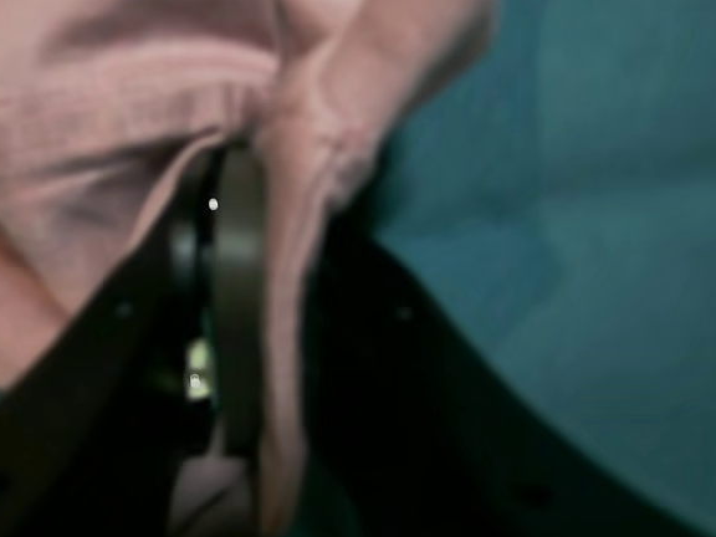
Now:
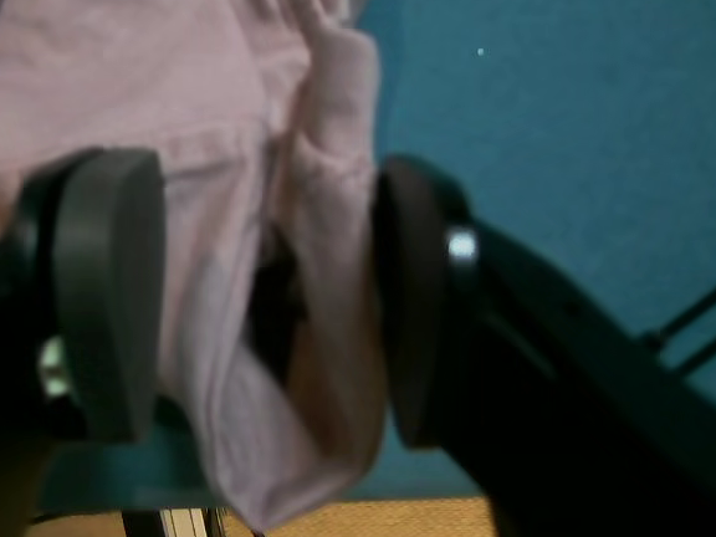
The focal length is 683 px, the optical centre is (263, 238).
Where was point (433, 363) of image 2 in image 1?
on the gripper
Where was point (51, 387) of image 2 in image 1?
on the gripper
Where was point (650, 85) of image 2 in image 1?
out of view
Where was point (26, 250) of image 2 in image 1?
on the gripper
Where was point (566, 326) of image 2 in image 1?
on the gripper
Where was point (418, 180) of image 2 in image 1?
on the gripper
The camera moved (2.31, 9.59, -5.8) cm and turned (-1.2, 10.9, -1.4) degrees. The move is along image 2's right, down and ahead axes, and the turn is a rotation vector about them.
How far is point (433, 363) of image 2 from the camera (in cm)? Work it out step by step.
Same point in image 1: it moves with the camera, so can't triangulate
Depth ≈ 8.4 cm
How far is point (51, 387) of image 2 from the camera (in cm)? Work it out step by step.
Same point in image 1: it moves with the camera, so can't triangulate
Depth ≈ 8.8 cm
